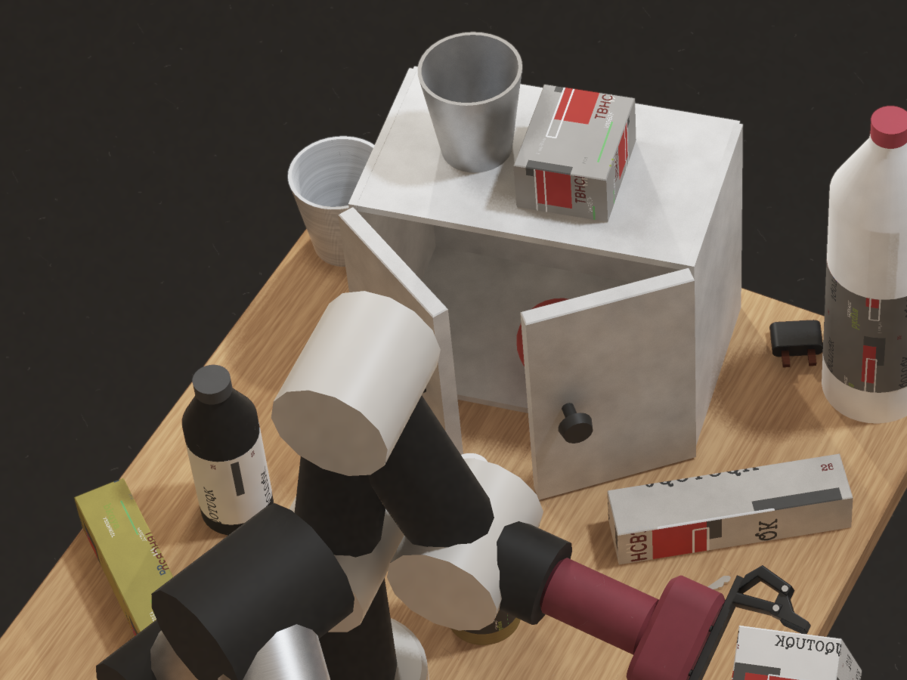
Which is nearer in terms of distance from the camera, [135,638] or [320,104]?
[135,638]

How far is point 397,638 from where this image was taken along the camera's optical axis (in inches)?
89.35

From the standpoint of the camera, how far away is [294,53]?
405.4 centimetres

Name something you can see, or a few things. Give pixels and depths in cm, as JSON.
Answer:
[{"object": "cup", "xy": [472, 98], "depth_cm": 234.9}, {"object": "charger", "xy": [797, 340], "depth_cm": 246.6}]

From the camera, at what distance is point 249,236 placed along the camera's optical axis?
383.2 centimetres

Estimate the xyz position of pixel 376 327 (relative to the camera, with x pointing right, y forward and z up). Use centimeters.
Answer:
(-5.1, 194.9, 0.8)

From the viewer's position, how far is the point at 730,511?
2.320 metres

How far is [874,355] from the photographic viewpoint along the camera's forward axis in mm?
2355

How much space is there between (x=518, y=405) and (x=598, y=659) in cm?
26.3

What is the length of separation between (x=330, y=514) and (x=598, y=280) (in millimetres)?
562

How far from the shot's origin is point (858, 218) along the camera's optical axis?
224.9cm

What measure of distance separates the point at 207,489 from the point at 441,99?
370 millimetres

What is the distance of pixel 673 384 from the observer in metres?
2.327

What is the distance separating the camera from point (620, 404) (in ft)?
7.636

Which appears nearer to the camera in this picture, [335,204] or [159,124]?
[335,204]

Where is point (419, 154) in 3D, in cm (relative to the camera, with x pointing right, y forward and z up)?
(-2.8, 234.9, 14.9)

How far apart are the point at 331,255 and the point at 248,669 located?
0.732m

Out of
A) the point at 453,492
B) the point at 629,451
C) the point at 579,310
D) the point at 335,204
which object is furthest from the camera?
the point at 335,204
